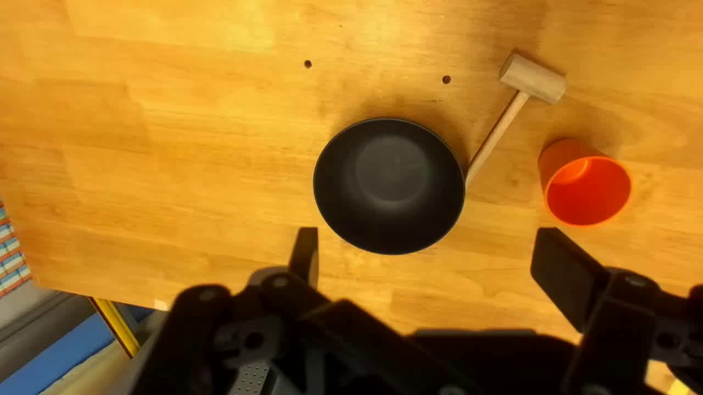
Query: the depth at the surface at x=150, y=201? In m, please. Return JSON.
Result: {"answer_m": 0.620}
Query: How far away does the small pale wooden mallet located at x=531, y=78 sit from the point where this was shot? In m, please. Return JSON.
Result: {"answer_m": 0.402}
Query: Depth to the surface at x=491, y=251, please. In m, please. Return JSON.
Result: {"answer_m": 0.535}
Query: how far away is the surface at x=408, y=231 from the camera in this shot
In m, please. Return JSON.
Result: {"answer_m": 0.519}
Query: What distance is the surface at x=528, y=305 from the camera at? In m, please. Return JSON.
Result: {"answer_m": 0.564}
